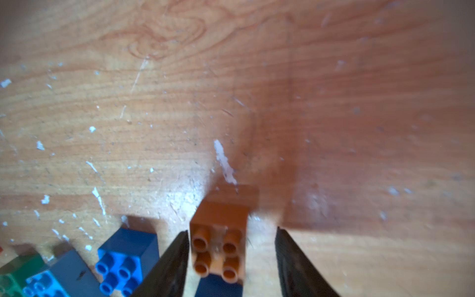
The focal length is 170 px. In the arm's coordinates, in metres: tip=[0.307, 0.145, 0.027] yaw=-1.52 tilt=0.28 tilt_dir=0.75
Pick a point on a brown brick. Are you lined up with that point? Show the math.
Brown brick: at (218, 247)
Going straight down, the gripper lands at: (233, 239)
Offset right in the picture ≈ -0.007 m
Offset up in the picture ≈ -0.001 m
Picture right, in the arm's axes = (cos(yaw), sin(yaw)) = (cos(-1.52), sin(-1.52)) = (0.051, -0.999)
Picture up, in the arm's axes = (-sin(yaw), cos(yaw)) = (0.999, 0.051)
Move = offset right × picture right + offset up × picture up = -0.007 × (0.051, -0.999) + (-0.001) × (0.999, 0.051) = (-0.001, 0.007) m
New position = tip + move = (0.307, 0.145) + (-0.001, 0.007) = (0.306, 0.152) m
Length of the move = √((-0.001)² + 0.007²) = 0.007 m
Lined up (within 0.02 m)? 0.007 < 0.02, so yes
